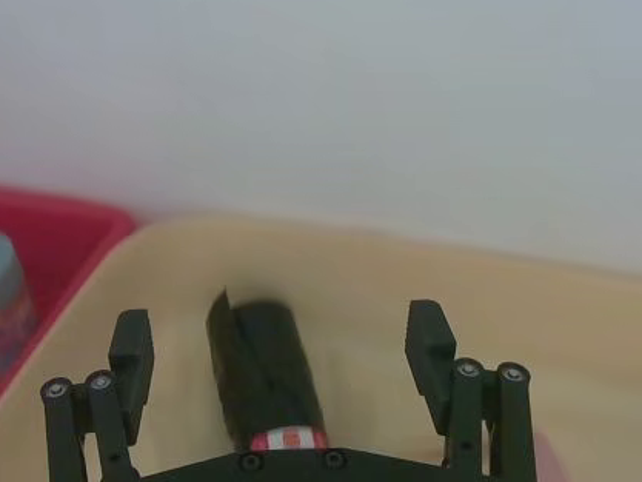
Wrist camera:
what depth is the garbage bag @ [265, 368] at 30.6 cm
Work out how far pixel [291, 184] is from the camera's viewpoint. 33.2 cm
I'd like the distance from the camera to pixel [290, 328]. 33.7 cm
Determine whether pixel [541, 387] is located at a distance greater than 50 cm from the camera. Nope
